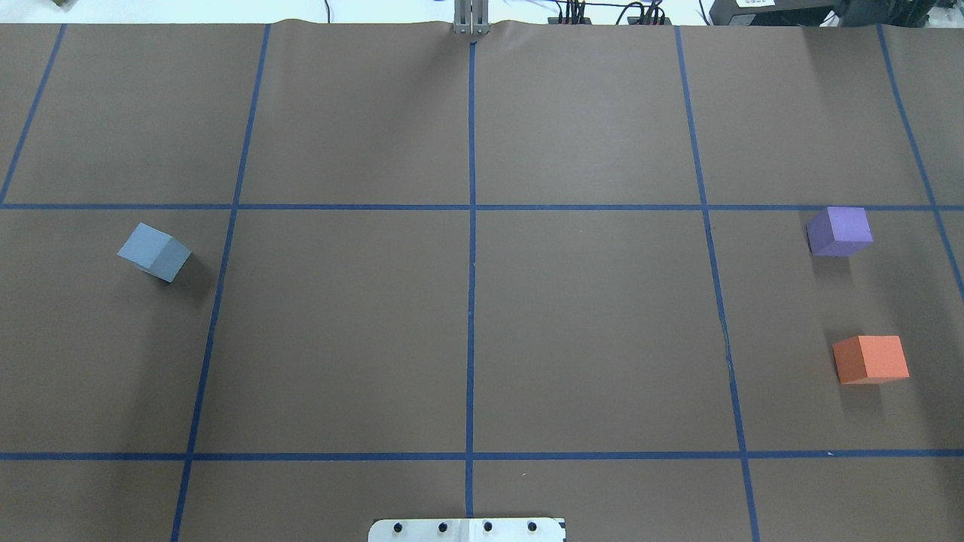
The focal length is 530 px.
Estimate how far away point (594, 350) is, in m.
0.818
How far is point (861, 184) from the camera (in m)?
0.927
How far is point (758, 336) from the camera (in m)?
0.825
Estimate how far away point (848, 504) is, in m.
0.741
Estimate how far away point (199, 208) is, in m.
0.895
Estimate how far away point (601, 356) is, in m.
0.816
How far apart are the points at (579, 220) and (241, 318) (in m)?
0.570
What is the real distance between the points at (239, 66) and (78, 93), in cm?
29.4
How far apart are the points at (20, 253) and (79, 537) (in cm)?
46.4
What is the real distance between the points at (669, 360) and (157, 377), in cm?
78.0
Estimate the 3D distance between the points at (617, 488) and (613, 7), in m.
1.015
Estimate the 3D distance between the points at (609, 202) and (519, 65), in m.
0.334
